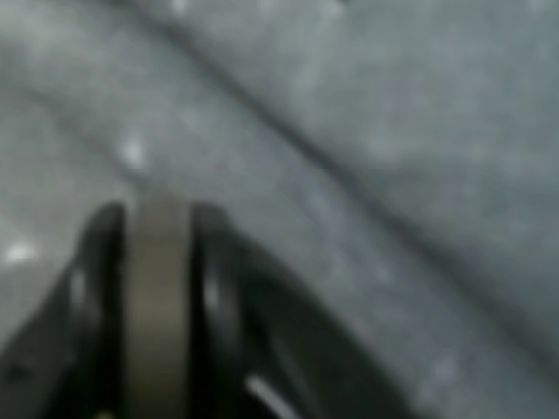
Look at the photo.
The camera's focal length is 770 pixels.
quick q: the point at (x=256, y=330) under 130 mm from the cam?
yep
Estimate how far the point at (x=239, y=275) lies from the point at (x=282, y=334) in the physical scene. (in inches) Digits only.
0.4
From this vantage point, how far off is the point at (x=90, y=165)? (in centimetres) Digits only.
13.3
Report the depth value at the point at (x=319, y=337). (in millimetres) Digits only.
86
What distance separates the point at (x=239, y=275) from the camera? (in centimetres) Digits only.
9.3
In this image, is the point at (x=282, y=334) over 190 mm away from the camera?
nope
